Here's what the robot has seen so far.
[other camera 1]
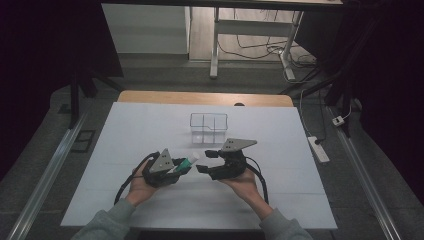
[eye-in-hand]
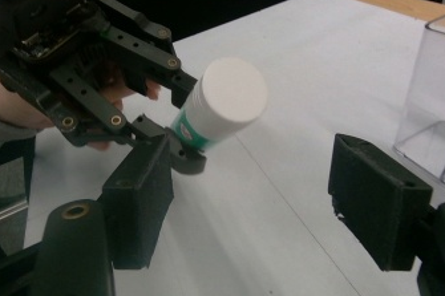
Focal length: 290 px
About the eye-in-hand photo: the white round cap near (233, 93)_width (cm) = 3
